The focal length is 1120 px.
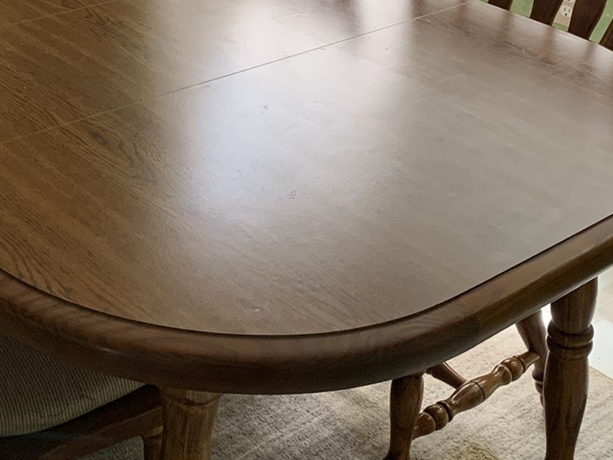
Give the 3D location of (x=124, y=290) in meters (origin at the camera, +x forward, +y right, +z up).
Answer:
(1.03, -0.17, -0.06)

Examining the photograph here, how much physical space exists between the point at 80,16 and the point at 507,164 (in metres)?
0.64

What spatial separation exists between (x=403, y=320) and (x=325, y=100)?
0.44 meters

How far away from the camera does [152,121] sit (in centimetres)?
131

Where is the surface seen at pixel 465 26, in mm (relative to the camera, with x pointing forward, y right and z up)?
(1669, 235, 302)

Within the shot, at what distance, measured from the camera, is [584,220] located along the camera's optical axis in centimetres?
123

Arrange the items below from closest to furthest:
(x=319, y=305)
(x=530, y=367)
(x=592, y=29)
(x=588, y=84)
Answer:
(x=319, y=305) < (x=588, y=84) < (x=592, y=29) < (x=530, y=367)

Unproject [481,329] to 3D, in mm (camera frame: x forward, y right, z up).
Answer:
(1080, 160, -90)

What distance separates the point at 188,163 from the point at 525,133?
16.7 inches

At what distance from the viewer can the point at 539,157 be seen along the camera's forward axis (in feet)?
4.39

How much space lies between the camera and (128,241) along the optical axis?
1096 millimetres

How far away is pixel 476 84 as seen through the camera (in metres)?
1.49

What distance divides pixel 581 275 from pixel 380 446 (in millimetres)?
925

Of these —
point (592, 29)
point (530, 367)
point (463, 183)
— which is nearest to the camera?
point (463, 183)

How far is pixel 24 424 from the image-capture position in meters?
1.25

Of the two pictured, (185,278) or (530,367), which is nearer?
(185,278)

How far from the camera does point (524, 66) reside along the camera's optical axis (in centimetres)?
156

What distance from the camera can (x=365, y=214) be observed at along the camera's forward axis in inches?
46.7

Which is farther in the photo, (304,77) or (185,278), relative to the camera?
(304,77)

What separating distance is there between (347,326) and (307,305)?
44 mm

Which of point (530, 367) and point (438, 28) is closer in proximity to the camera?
point (438, 28)

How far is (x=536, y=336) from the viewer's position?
6.55 feet

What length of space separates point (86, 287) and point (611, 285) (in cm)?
180
